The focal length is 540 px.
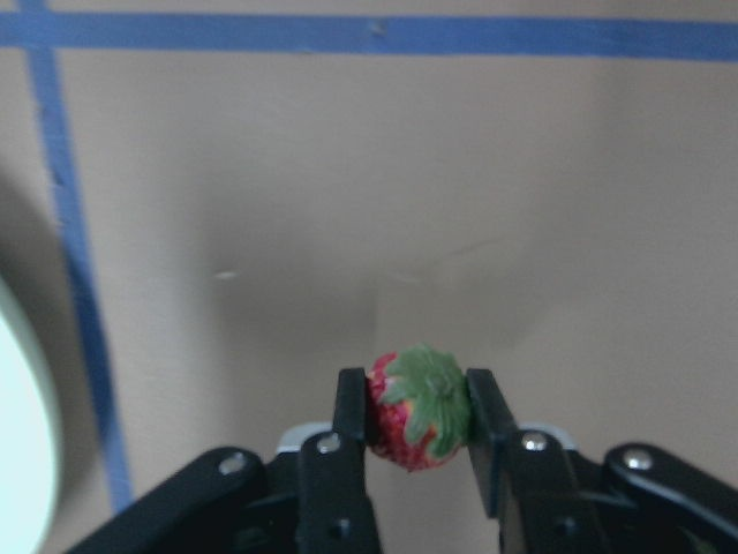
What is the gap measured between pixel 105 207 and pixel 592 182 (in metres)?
0.153

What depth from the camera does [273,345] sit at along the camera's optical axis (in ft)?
0.614

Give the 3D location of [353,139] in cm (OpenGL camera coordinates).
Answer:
(-0.8, 4.1, -16.3)

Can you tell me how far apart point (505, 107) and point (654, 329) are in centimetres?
8.8

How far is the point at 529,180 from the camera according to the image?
0.538 ft

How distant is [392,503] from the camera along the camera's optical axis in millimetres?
206

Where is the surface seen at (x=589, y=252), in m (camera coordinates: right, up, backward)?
(0.067, 0.007, -0.170)

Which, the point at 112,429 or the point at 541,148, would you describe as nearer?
the point at 541,148

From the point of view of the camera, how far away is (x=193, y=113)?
16.3 centimetres

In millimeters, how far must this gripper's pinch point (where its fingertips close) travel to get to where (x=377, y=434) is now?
19

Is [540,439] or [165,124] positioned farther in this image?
[165,124]

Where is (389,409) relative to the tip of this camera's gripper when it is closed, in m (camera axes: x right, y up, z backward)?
(-0.009, 0.003, 0.016)

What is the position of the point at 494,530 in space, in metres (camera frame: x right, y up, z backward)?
(0.044, -0.098, -0.207)

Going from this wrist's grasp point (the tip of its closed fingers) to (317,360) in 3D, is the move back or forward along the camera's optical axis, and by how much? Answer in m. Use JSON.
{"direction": "forward", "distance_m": 0.029}

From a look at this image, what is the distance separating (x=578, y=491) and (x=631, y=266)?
9.7 cm

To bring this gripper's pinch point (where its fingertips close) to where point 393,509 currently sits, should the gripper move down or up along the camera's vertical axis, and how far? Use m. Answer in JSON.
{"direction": "down", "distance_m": 0.051}

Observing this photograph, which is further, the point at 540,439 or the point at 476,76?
the point at 476,76

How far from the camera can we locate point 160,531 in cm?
8.7

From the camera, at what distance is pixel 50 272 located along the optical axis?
0.182 meters

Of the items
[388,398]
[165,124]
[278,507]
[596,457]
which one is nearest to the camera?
[278,507]

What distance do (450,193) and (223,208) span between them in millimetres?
72

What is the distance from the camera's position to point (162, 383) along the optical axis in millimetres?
195

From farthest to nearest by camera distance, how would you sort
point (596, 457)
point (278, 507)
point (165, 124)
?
point (596, 457), point (165, 124), point (278, 507)

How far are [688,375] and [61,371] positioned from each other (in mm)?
219

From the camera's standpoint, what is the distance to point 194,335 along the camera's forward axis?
18.7cm

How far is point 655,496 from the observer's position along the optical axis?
96 millimetres
